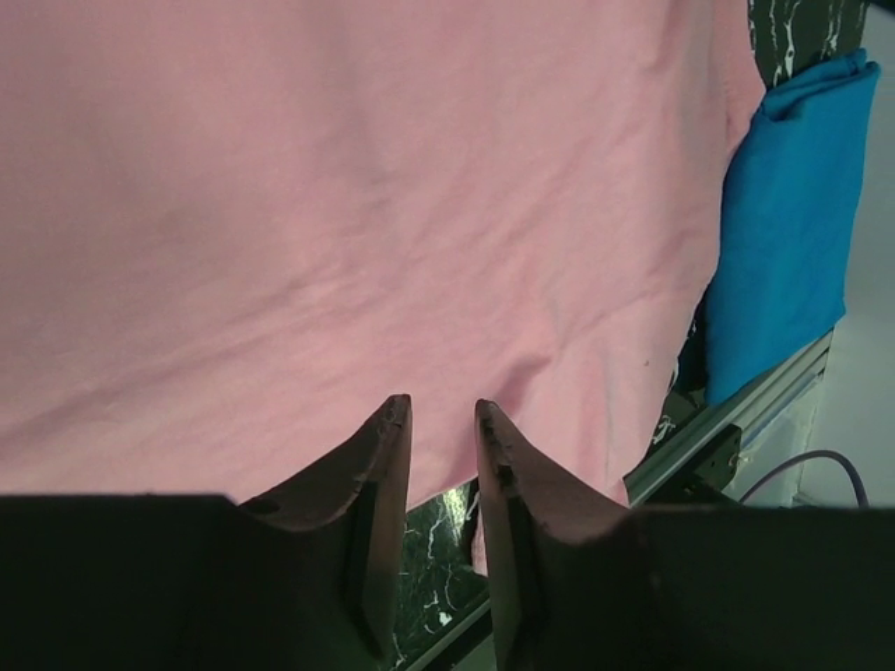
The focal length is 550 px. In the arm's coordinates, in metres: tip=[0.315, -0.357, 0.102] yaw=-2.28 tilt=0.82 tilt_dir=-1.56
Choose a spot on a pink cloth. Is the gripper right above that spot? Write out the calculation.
Pink cloth: pixel (287, 213)
Going straight down, the gripper lands at: (305, 326)
Error right in the picture ≈ -0.004 m
Error up in the picture ≈ 0.044 m
Picture right, in the arm's axes = (cos(yaw), sin(yaw)) = (cos(-2.28), sin(-2.28)) = (-0.651, -0.759)
Picture up, in the arm's axes = (-sin(yaw), cos(yaw)) = (0.759, -0.651)
Move = error right × picture right + error up × picture up = -0.004 × (-0.651, -0.759) + 0.044 × (0.759, -0.651) = (0.036, -0.026) m
Target = tip + move = (0.315, -0.357) + (0.036, -0.026) = (0.351, -0.383) m
Distance to move = √(0.036² + (-0.026)²) = 0.044 m
Lined up (within 0.02 m)? 0.044 ≥ 0.02, so no
